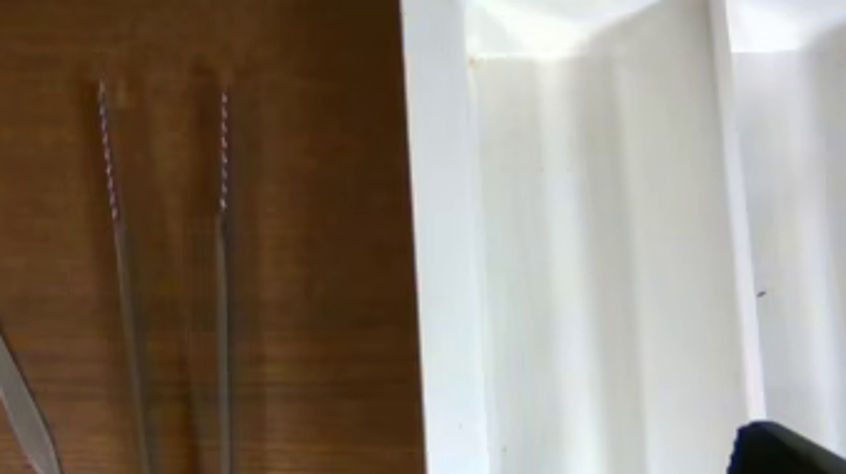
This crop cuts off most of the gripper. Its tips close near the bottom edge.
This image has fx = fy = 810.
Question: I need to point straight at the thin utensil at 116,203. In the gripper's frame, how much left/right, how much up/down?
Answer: Left by 7.8 centimetres and down by 5.4 centimetres.

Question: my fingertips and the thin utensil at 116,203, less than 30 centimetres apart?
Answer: Yes.

